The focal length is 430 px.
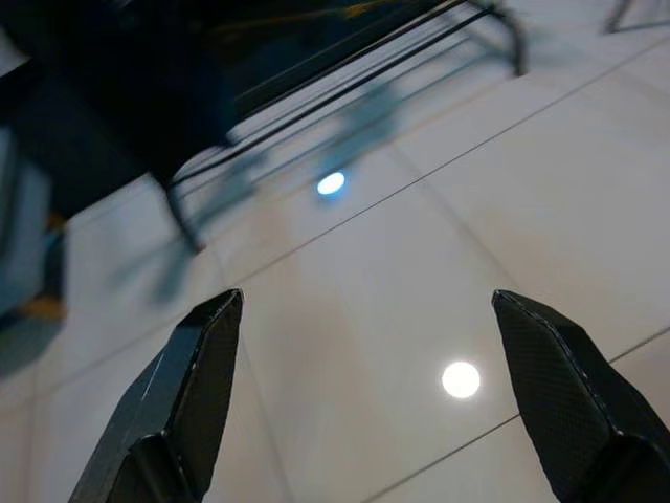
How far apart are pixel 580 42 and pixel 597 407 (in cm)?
110.5

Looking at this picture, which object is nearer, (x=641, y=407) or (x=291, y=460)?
(x=641, y=407)

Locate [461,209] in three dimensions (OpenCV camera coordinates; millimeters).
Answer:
(251, -74, 843)

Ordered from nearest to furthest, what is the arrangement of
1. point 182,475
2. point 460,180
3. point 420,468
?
point 182,475, point 420,468, point 460,180

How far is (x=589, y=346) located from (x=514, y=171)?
32.77 inches

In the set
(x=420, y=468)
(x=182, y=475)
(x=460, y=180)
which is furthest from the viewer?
(x=460, y=180)

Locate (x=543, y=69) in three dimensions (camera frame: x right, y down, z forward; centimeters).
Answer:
(46.5, -39.3, 93.7)

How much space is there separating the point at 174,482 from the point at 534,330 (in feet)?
0.256

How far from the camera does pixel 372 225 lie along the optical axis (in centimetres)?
91.9

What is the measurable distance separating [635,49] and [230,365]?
1.088 metres

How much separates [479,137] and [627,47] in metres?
0.347

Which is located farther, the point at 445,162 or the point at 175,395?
the point at 445,162

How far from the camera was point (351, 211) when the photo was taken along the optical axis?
972 mm

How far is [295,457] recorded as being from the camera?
0.724 meters

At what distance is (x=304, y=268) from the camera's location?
943mm

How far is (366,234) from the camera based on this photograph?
912mm

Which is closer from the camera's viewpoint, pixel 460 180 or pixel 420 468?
pixel 420 468

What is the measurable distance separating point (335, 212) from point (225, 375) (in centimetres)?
90.6

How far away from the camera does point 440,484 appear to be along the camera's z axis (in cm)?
60.8

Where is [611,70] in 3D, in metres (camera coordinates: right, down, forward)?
(0.570, -0.361, 0.866)

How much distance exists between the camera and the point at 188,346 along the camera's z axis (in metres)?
0.084

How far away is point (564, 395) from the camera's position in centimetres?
8.0

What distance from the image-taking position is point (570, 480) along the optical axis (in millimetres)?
78
